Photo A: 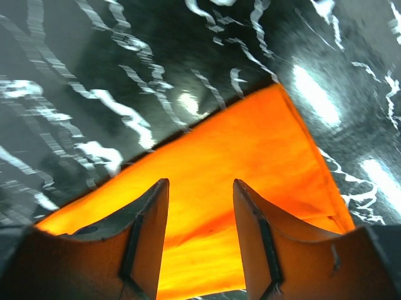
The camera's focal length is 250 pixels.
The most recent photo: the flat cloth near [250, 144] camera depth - 0.180 meters.
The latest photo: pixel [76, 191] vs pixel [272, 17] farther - Pixel [76, 191].
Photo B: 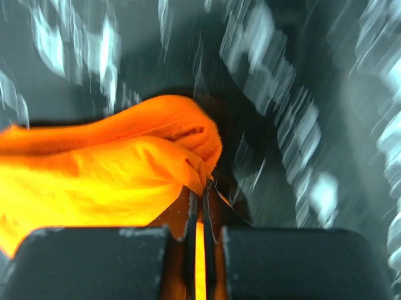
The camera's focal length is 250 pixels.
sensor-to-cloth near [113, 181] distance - 0.155 meters.
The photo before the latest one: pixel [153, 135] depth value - 0.195 meters.
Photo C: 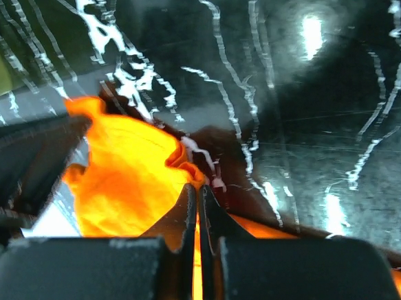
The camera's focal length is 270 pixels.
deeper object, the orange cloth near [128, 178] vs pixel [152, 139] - The orange cloth near [128, 178].
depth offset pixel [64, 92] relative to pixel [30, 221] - 0.050 meters.
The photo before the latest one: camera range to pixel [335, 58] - 0.118 meters.
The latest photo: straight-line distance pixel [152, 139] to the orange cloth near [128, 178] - 0.057 meters.
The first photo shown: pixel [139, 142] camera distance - 0.202 meters.
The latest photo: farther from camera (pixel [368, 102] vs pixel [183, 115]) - Pixel [183, 115].
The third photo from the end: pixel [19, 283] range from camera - 0.034 meters.
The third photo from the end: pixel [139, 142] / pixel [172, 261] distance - 0.174 meters.
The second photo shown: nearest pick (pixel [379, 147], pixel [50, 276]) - Pixel [50, 276].
